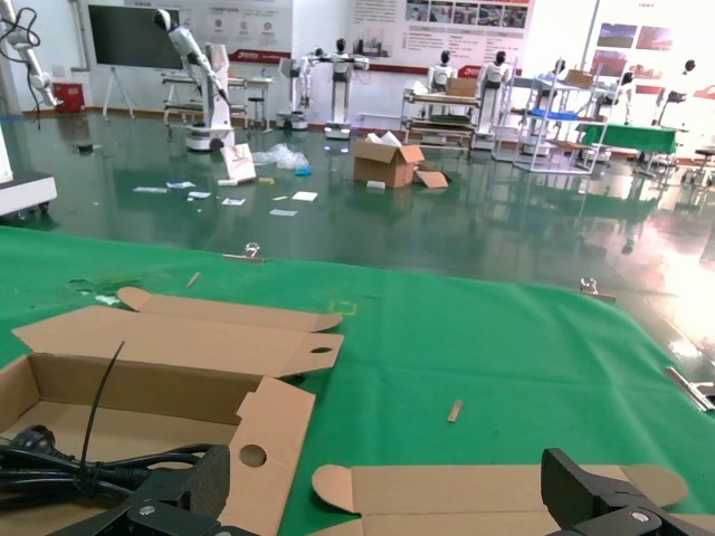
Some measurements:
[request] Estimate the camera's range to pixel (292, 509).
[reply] 33.1 cm
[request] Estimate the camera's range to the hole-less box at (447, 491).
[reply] 35.5 cm
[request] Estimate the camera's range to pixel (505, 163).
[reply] 506.4 cm
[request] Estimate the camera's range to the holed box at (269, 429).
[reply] 33.4 cm
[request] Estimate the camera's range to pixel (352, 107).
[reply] 558.4 cm
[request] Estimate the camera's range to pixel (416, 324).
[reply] 59.7 cm
